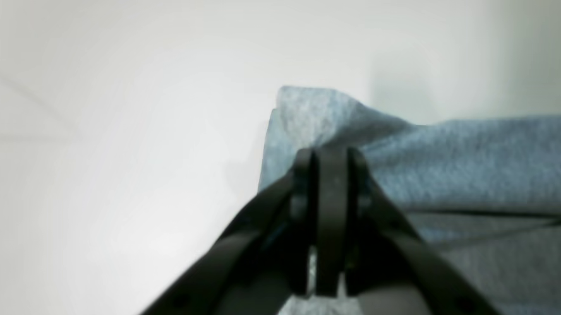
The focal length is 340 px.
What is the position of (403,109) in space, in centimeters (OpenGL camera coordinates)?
(7.7, 3.0, -21.0)

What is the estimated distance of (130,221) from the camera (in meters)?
0.223

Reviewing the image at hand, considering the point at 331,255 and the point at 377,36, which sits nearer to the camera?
the point at 331,255

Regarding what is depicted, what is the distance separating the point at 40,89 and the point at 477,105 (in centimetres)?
27.2

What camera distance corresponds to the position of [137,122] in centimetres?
22.9

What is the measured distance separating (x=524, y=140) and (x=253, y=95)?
0.536 ft

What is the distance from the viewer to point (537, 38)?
0.672ft

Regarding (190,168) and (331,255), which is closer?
(331,255)

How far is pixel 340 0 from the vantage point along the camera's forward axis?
22.0cm

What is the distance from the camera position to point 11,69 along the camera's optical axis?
24.0 cm

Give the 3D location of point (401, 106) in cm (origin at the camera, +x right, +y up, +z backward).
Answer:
(7.6, 3.2, -21.0)

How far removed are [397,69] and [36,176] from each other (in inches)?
9.15

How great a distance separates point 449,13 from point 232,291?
22.0cm

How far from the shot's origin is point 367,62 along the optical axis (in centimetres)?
21.4

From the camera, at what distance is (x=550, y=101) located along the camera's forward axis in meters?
0.200

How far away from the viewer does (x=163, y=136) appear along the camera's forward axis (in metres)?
0.226

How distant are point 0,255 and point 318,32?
0.238m

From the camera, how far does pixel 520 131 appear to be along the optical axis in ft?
0.595

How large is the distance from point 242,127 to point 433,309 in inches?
6.97

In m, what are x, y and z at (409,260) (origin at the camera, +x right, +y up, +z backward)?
(0.027, -0.022, -0.068)

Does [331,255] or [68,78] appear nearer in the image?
[331,255]
